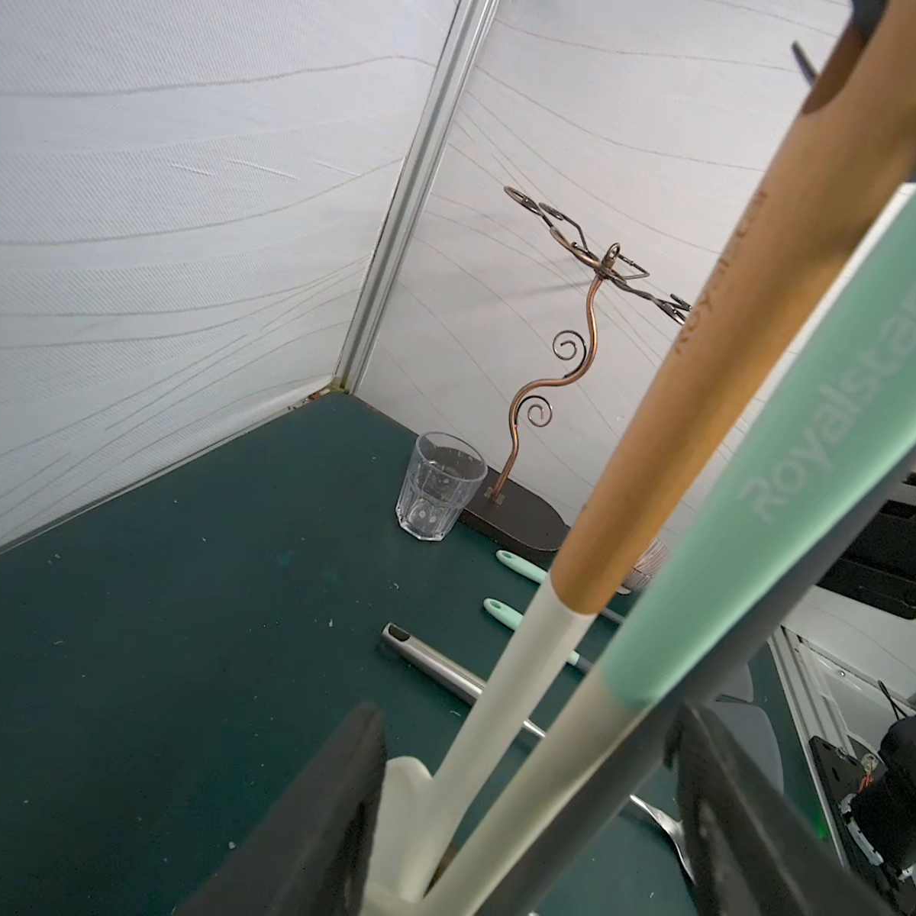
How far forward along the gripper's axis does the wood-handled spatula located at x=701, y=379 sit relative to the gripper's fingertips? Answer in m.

Roughly 0.012 m ahead of the tips.

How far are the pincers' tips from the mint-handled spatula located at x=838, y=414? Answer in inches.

About 2.9 in.

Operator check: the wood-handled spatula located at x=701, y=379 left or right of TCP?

It's right for the wood-handled spatula located at x=701, y=379.

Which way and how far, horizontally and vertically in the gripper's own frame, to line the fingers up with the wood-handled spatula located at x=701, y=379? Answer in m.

Go 0.026 m to the right and 0.061 m up.

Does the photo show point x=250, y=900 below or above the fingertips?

Point x=250, y=900 appears below the fingertips in the photo.

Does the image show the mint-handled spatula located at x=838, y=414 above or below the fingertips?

The mint-handled spatula located at x=838, y=414 appears above the fingertips in the image.

